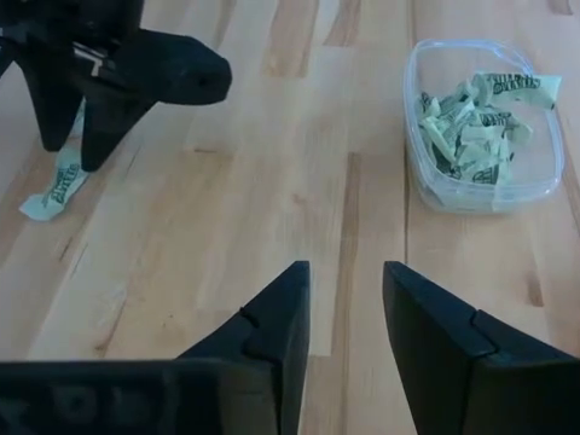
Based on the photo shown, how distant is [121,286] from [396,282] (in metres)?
0.215

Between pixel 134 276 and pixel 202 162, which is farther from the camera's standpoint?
pixel 202 162

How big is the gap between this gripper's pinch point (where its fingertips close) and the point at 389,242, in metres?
0.162

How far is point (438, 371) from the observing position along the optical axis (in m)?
0.068

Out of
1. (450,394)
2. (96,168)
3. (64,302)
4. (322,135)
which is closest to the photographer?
(450,394)

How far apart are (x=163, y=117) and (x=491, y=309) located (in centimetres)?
28.4

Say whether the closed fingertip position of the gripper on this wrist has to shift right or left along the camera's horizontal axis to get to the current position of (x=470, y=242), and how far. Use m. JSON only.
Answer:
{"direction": "right", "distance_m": 0.104}

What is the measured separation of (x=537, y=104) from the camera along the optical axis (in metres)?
0.253

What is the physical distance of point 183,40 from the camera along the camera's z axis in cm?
24.6

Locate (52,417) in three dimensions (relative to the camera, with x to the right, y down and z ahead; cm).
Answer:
(-2.2, 1.8, 3.8)

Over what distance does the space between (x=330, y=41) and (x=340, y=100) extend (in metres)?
0.080

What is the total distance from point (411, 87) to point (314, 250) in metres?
0.136

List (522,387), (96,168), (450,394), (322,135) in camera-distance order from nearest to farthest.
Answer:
1. (522,387)
2. (450,394)
3. (96,168)
4. (322,135)

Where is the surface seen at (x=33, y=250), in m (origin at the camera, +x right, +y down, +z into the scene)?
(-0.171, 0.022, 0.275)

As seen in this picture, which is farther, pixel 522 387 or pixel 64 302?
pixel 64 302

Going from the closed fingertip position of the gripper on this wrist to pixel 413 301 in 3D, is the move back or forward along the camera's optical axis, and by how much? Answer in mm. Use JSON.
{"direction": "back", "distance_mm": 30}

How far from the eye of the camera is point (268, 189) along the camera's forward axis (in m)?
0.290

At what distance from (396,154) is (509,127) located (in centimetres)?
8.2

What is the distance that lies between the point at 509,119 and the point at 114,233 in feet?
0.946

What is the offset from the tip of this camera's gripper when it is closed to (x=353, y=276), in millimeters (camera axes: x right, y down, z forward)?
(23, 20, 144)

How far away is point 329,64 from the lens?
13.99 inches

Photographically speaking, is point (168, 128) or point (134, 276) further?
point (168, 128)

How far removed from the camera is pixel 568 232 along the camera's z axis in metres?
0.258

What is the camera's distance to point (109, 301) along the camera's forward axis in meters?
0.253

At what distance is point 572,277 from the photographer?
24.1cm

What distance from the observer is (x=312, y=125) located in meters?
0.319

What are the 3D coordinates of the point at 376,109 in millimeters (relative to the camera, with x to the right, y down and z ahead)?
(72, -90, 324)
